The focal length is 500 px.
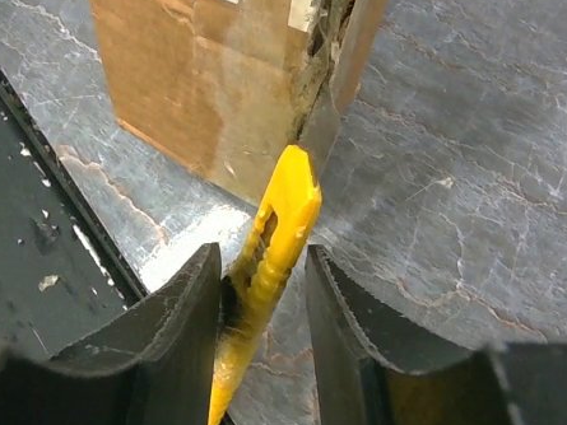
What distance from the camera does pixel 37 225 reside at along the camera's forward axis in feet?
0.71

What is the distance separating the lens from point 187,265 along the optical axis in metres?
0.13

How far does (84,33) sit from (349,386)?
0.22 m

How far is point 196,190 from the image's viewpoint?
21.2cm

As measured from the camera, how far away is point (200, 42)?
0.416 ft

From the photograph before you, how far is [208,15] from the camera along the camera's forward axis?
0.12 metres

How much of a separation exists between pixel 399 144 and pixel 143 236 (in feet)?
0.37

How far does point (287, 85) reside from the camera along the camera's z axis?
0.410 ft

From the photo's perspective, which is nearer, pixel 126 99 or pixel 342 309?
pixel 342 309

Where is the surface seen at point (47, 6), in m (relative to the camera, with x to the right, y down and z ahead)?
(-0.117, -0.102, 0.237)

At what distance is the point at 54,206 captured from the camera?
0.22m

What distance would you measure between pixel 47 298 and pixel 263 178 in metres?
0.11

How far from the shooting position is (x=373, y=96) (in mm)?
211

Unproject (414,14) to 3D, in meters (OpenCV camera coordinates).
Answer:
(0.058, -0.087, 0.216)

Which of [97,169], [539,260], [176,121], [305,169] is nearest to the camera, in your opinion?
[305,169]

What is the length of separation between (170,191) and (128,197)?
0.02m

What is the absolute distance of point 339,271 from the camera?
0.12m

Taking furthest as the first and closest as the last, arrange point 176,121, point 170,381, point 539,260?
point 539,260 > point 176,121 > point 170,381

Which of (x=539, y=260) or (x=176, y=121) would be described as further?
(x=539, y=260)

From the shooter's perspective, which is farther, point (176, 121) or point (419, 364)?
point (176, 121)

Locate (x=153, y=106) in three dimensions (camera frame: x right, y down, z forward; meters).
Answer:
(-0.043, -0.035, 0.163)

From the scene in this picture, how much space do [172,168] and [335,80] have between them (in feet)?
0.34

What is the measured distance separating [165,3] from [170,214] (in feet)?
0.35
